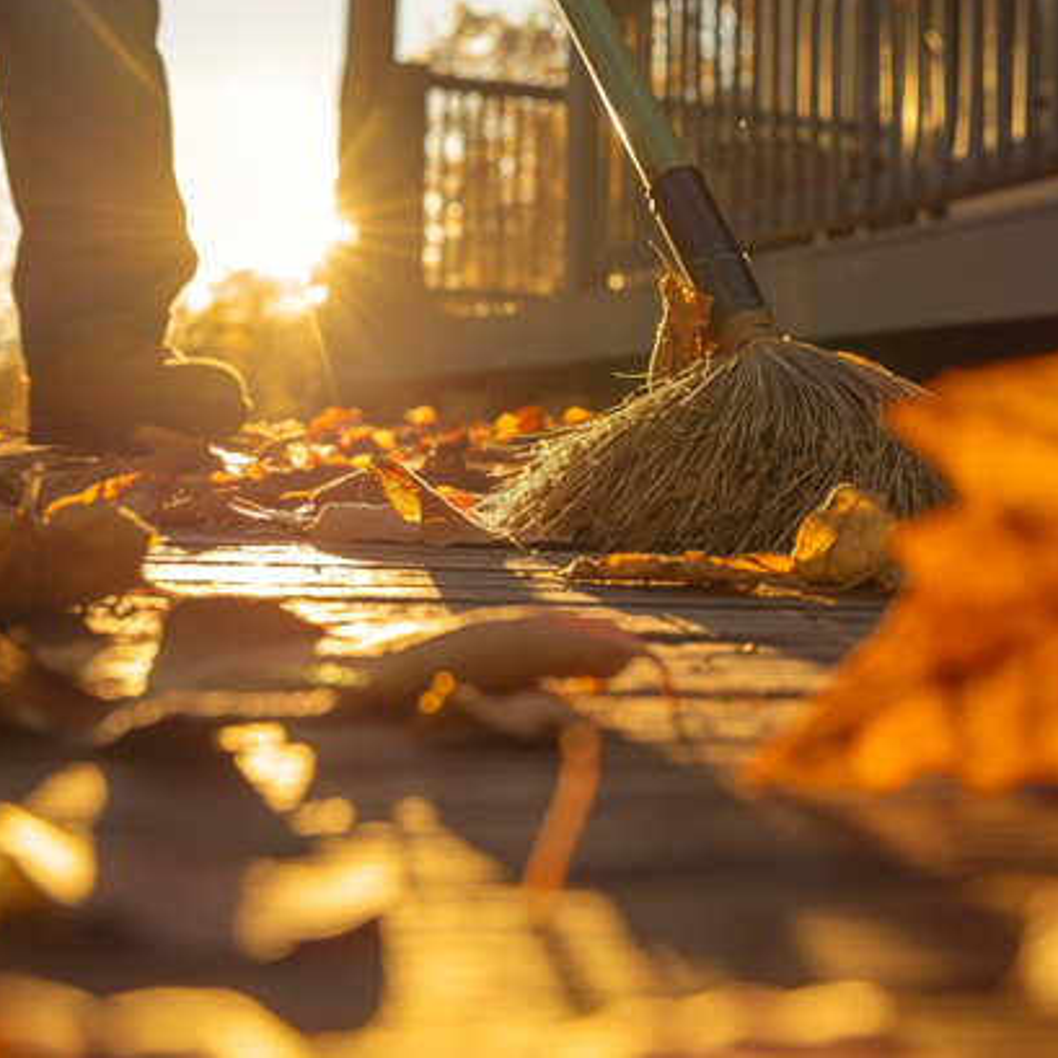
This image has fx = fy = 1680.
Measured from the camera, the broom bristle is 922 mm away.
